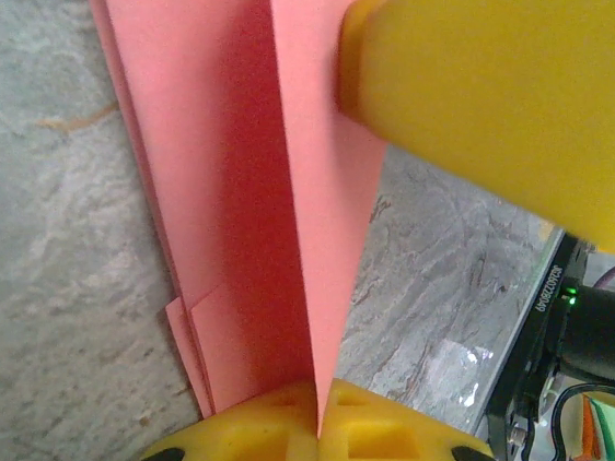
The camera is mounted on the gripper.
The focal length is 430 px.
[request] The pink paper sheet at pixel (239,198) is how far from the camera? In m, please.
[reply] Roughly 0.069 metres
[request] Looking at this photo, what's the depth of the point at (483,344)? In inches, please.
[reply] Roughly 7.8 inches
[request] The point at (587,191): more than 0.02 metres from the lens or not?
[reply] Yes
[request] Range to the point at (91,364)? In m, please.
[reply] Roughly 0.057 metres
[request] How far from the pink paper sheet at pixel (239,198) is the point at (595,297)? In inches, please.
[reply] Roughly 11.2 inches
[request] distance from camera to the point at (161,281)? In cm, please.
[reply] Roughly 6.4 centimetres
